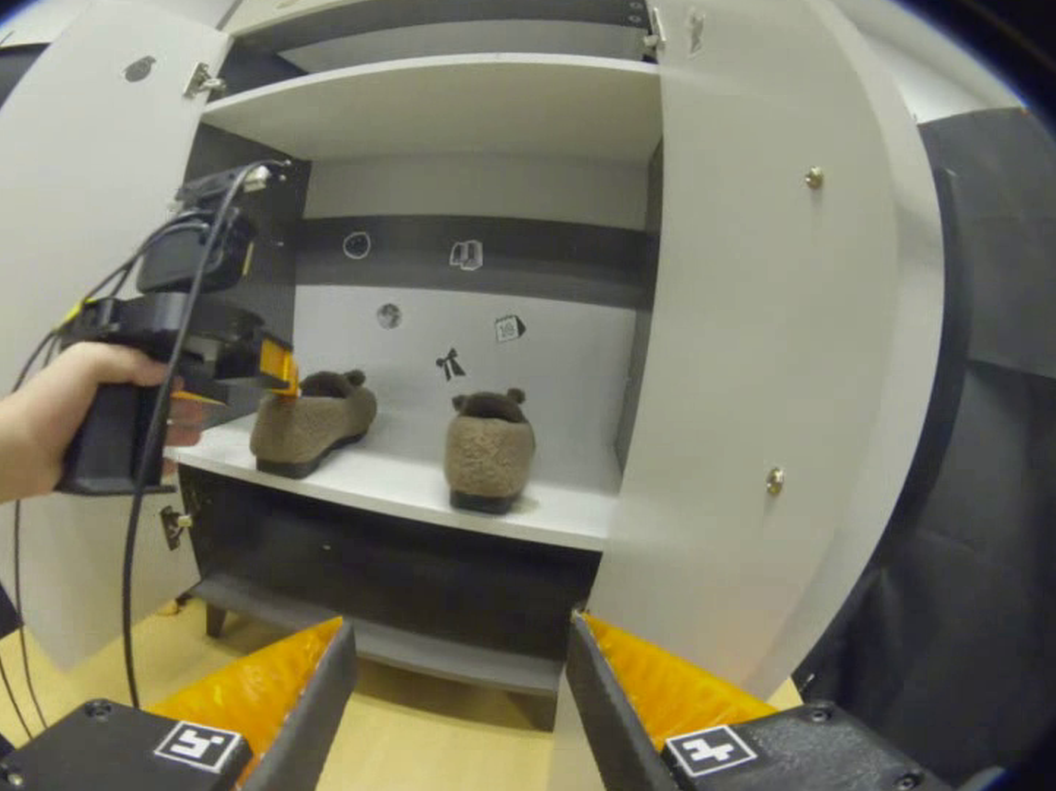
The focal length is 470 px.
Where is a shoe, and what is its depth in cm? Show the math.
Position in the image: (489, 436)
Edge pixels: (446, 451), (533, 451)
Span in pixels = 533 − 446 = 87 px
Real span ≈ 7.2 cm
Depth = focal length × real span ÷ span in pixels = 470 × 7.2 ÷ 87 = 38.9 cm
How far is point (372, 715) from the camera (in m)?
0.463
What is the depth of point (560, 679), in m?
0.405
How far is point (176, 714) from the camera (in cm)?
7.7
